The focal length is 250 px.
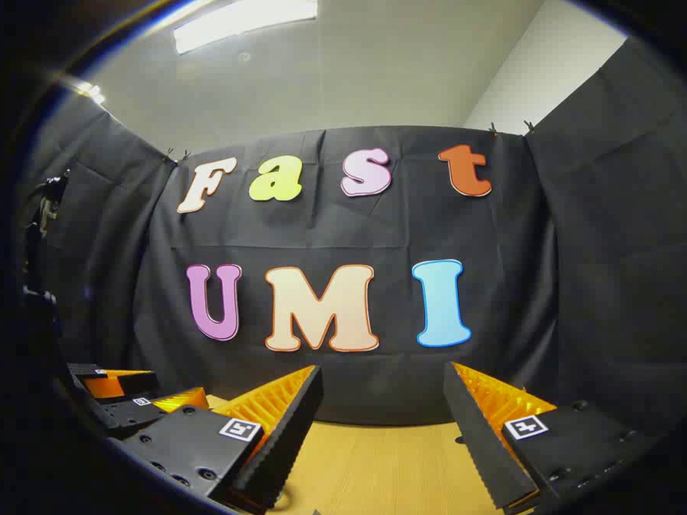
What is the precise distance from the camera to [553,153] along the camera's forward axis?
24.42 inches

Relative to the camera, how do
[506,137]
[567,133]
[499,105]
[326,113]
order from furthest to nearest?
1. [326,113]
2. [499,105]
3. [506,137]
4. [567,133]

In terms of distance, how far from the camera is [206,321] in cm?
82.0

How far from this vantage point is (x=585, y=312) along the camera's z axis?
0.474 meters

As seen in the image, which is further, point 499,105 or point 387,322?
point 499,105

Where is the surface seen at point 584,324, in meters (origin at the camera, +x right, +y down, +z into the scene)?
(0.749, 0.250, 0.472)

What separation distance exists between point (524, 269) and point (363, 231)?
58.9 cm

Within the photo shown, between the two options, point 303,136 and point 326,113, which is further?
point 326,113

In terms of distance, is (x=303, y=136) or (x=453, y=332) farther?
(x=303, y=136)

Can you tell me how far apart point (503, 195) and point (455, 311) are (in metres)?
0.528

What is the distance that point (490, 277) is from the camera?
0.694m

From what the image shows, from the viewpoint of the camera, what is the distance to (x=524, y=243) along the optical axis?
2.244 ft

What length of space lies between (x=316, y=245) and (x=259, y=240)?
225 mm

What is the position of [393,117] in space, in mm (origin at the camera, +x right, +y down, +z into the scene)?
(446, -1650, 2135)

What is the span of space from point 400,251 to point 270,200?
1.825ft

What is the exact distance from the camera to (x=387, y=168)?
90.3 centimetres

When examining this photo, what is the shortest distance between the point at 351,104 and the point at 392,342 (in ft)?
7.845

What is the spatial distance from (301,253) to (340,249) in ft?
0.445

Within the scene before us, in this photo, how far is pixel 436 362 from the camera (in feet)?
2.183

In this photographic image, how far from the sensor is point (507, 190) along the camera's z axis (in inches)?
29.85

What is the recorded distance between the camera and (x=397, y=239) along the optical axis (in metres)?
0.822

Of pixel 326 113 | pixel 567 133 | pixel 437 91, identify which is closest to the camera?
pixel 567 133

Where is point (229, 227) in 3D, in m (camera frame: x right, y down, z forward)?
(-0.470, -0.136, 0.924)
